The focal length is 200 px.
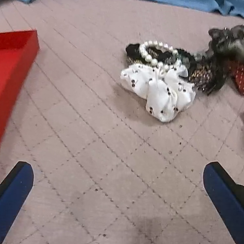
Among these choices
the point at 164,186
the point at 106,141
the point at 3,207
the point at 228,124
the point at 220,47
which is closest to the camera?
the point at 3,207

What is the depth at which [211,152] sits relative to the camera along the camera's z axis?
200mm

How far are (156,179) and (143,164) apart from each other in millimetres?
19

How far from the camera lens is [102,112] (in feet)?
0.730

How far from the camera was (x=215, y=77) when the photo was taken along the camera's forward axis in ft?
0.759

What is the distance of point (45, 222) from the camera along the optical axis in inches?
5.71

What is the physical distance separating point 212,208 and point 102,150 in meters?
0.121

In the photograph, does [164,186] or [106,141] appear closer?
[164,186]

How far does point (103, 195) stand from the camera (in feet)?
0.543

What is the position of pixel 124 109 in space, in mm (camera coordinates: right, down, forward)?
(3, -14, 227)

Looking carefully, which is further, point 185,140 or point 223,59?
point 223,59

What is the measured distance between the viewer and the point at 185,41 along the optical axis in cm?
32.7

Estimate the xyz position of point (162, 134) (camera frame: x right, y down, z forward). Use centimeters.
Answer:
(4.3, 1.3, 21.1)

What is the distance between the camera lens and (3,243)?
0.416 ft

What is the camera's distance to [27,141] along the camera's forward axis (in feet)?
0.625

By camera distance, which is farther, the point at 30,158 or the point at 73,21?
the point at 73,21

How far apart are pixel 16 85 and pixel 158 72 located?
0.575 ft

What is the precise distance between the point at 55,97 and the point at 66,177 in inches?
4.01

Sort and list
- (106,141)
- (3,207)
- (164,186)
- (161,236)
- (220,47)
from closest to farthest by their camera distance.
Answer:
(3,207) → (161,236) → (164,186) → (106,141) → (220,47)

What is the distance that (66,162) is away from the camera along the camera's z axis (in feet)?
0.597

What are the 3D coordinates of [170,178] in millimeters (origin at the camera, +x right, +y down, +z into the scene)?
(45, 53, 180)

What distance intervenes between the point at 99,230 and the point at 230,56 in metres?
0.276

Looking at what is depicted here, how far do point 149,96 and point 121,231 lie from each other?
13.2 cm
